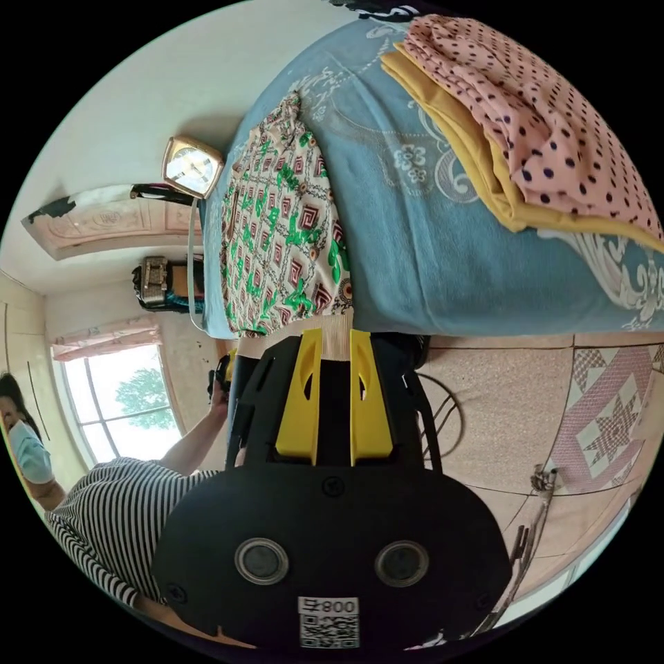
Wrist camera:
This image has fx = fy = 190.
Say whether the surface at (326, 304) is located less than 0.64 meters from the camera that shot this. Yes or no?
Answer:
yes
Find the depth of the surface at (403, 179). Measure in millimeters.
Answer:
Approximately 174 millimeters.
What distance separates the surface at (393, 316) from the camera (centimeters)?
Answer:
22.7 centimeters from the camera.
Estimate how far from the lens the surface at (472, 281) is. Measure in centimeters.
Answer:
The camera is 14.8 centimeters from the surface at (472, 281).
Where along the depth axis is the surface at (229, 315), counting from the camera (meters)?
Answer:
About 0.685 meters from the camera.
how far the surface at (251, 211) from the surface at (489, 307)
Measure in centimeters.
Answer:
Straight line: 62.3 centimeters.
